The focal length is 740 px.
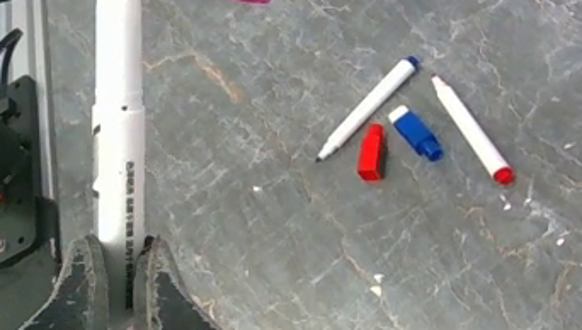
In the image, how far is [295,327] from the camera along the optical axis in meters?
0.42

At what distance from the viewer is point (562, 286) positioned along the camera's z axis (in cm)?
37.6

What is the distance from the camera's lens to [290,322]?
0.42 m

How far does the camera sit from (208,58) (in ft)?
1.87

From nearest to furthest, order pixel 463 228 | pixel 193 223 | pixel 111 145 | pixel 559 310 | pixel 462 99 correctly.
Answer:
pixel 111 145
pixel 559 310
pixel 463 228
pixel 462 99
pixel 193 223

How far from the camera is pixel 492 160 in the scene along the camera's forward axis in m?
0.41

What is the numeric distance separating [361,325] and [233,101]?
0.650 ft

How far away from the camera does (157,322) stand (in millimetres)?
98

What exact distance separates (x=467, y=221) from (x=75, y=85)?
1.212 feet

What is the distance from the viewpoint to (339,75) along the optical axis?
502mm

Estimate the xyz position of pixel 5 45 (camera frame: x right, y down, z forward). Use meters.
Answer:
(-0.253, -0.108, 0.621)

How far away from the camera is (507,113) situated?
43.5 centimetres

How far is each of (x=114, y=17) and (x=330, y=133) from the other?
35.4 centimetres

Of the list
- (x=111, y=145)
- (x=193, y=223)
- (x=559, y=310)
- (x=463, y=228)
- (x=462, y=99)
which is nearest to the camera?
(x=111, y=145)

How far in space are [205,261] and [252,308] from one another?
2.01 inches

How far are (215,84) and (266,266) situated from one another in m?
0.16

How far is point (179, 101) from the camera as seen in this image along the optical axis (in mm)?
559

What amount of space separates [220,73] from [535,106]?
0.22 meters

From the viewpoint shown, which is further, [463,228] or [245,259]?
[245,259]

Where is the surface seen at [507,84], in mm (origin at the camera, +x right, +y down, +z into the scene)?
(117, -45, 444)

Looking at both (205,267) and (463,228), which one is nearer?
(463,228)

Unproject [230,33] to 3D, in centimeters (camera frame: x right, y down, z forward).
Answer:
(-4.8, -10.2, 57.1)
